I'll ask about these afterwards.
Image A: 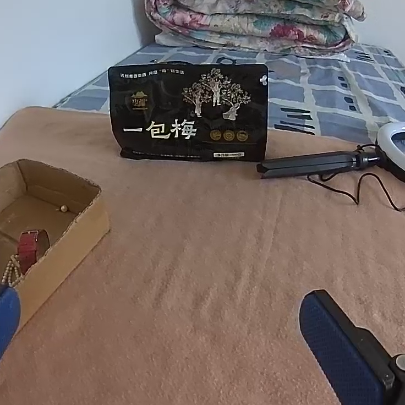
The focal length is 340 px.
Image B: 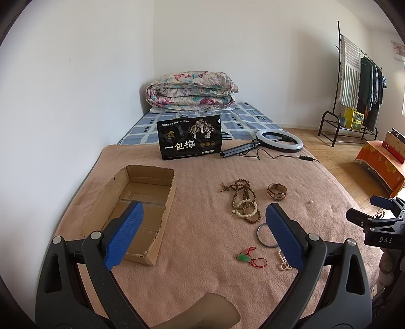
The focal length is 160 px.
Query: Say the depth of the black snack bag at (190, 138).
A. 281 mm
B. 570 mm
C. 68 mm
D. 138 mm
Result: B
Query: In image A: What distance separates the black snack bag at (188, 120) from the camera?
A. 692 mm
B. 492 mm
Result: B
